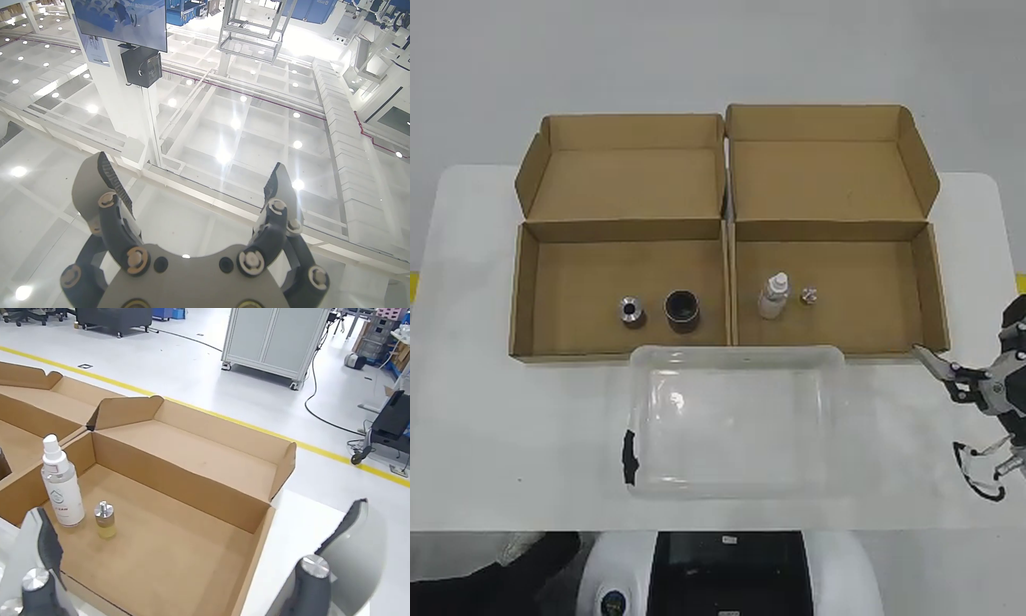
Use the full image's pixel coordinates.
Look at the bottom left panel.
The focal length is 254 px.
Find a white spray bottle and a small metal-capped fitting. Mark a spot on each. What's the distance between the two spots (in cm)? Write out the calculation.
White spray bottle: pixel (62, 486), depth ≈ 31.3 cm
Small metal-capped fitting: pixel (104, 520), depth ≈ 33.5 cm
Gap across the image ≈ 6.4 cm
Depth gap = 33.5 - 31.3 = 2.2 cm
Total distance = √(gap across the image² + depth gap²) = √(6.4² + 2.2²) = 6.8 cm
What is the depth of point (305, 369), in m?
2.266
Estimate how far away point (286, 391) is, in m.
2.401
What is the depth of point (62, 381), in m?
0.690
